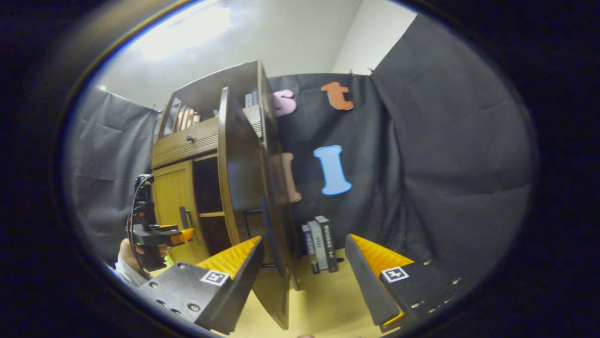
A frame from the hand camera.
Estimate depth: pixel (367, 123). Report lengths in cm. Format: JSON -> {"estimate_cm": 86.3}
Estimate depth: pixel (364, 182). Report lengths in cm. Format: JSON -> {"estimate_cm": 79.4}
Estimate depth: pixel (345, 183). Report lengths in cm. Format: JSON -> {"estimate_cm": 81.3}
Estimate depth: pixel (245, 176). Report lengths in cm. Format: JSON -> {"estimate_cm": 24.1}
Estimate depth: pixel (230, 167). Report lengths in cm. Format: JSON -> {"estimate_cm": 17.9}
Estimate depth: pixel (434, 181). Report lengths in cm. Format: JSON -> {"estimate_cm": 53.9}
